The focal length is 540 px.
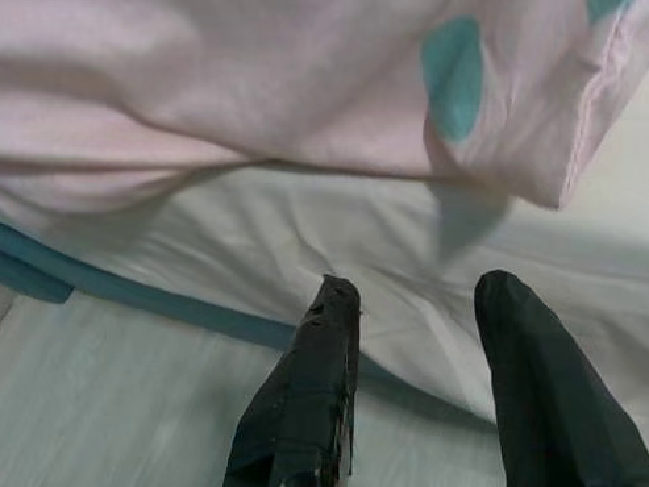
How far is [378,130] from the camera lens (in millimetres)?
217

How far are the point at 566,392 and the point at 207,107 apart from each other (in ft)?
0.633

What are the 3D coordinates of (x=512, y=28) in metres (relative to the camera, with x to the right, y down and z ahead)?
(0.062, -0.071, 0.173)

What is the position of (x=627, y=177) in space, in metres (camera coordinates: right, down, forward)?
(0.123, -0.027, 0.210)

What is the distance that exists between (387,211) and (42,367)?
0.649m

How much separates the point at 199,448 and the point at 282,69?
0.543 meters

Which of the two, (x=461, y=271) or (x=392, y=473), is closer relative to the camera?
(x=461, y=271)

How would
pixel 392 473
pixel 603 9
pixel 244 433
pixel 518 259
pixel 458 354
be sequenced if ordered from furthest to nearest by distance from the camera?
1. pixel 392 473
2. pixel 458 354
3. pixel 518 259
4. pixel 603 9
5. pixel 244 433

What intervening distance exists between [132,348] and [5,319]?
19.7 cm

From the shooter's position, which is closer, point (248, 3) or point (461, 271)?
point (248, 3)

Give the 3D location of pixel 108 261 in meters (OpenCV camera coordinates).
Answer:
(-0.146, 0.012, 0.376)

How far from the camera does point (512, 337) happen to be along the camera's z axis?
3.38 inches

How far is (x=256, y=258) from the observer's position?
28.2cm

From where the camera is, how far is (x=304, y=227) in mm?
255

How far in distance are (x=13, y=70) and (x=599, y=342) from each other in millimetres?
279

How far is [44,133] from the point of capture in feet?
0.778

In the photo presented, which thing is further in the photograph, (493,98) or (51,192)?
(51,192)

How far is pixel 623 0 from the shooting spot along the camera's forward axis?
0.493 feet

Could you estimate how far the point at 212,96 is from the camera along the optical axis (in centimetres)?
22.3

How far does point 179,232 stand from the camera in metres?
0.298

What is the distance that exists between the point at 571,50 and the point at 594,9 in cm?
1.3

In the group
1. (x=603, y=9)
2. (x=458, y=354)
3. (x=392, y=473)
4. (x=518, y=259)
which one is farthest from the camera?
(x=392, y=473)

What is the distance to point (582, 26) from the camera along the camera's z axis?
0.521ft
